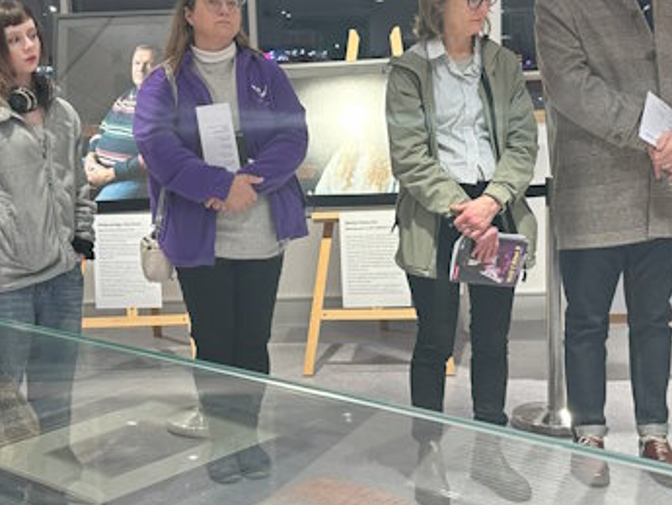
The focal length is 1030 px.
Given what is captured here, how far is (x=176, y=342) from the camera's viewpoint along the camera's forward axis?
493cm

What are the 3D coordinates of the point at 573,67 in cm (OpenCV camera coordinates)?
(64, -50, 282)

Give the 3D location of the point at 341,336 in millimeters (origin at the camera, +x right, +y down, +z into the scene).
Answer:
(23, 400, 4979)

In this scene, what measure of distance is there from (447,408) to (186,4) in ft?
5.85

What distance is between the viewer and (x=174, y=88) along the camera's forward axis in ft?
9.39

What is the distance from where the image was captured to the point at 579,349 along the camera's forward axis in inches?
118

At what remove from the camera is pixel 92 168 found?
431 centimetres

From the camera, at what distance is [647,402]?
3.02 metres

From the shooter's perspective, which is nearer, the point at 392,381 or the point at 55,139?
the point at 55,139

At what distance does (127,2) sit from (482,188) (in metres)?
4.89

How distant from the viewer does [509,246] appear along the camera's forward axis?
290 cm

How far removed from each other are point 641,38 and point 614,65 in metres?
0.11

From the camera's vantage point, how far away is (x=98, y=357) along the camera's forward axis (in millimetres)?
1249

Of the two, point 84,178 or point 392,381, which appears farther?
point 392,381

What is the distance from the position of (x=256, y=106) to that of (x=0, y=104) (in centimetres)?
71

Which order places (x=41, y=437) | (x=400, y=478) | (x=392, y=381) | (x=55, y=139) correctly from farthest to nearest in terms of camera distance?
(x=392, y=381) → (x=55, y=139) → (x=41, y=437) → (x=400, y=478)

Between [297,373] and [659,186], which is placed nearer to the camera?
[659,186]

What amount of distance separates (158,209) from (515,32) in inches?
184

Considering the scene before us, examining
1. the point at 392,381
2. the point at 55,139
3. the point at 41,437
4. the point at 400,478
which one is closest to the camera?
the point at 400,478

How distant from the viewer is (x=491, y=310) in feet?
10.0

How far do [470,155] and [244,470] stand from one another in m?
2.10

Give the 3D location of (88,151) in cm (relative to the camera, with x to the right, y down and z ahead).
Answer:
(-110, -45, 452)

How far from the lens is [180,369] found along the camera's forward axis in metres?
1.17
